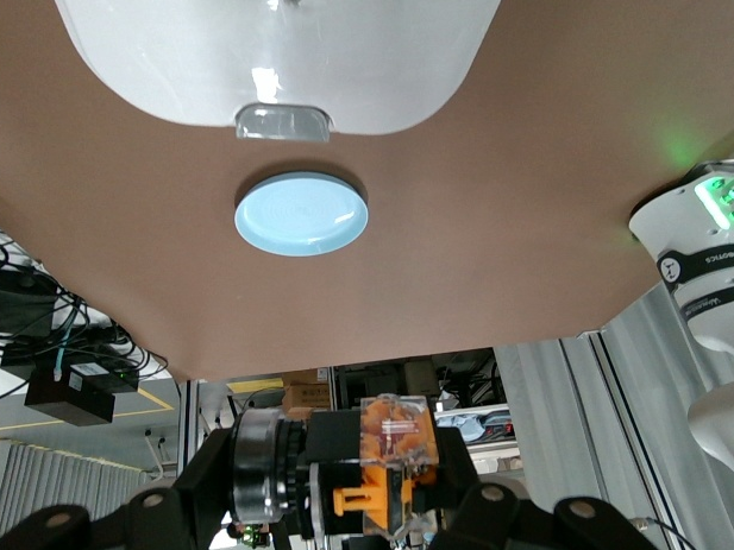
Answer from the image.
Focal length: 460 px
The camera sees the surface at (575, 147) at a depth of 24.2 in.
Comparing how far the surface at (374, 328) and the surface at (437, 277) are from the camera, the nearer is the surface at (437, 277).
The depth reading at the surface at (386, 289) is 36.4 in.
